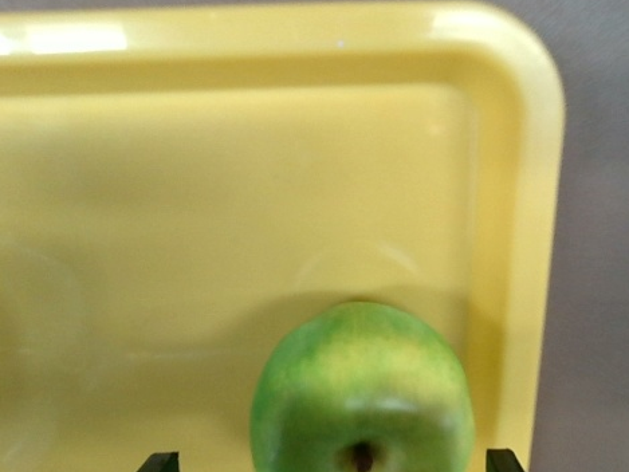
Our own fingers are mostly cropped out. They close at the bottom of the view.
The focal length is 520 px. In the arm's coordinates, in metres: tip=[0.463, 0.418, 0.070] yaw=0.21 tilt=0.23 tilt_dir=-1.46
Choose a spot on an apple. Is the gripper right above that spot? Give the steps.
Apple: at (362, 427)
Going straight down, the gripper lands at: (333, 460)
Offset right in the picture ≈ 0.010 m
Offset up in the picture ≈ 0.013 m
Picture right, in the arm's axes = (cos(yaw), sin(yaw)) = (cos(0.21), sin(0.21)) = (0.978, 0.208)
Picture up, in the arm's axes = (-sin(yaw), cos(yaw)) = (-0.208, 0.978)
Move = offset right × picture right + offset up × picture up = 0.010 × (0.978, 0.208) + 0.013 × (-0.208, 0.978) = (0.007, 0.015) m
Goal = tip + move = (0.463, 0.418) + (0.007, 0.015) = (0.470, 0.433) m
Distance to move = √(0.007² + 0.015²) = 0.017 m
Lined up (within 0.02 m)? 0.017 < 0.02, so yes
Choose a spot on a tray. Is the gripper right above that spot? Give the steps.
Tray: at (169, 183)
Going straight down, the gripper lands at: (333, 460)
Offset right in the picture ≈ -0.066 m
Offset up in the picture ≈ 0.076 m
Picture right, in the arm's axes = (cos(yaw), sin(yaw)) = (cos(0.21), sin(0.21)) = (0.978, 0.208)
Picture up, in the arm's axes = (-sin(yaw), cos(yaw)) = (-0.208, 0.978)
Move = offset right × picture right + offset up × picture up = -0.066 × (0.978, 0.208) + 0.076 × (-0.208, 0.978) = (-0.080, 0.061) m
Goal = tip + move = (0.463, 0.418) + (-0.080, 0.061) = (0.383, 0.479) m
Distance to move = √((-0.080)² + 0.061²) = 0.101 m
Lined up (within 0.02 m)? 0.101 ≥ 0.02, so no
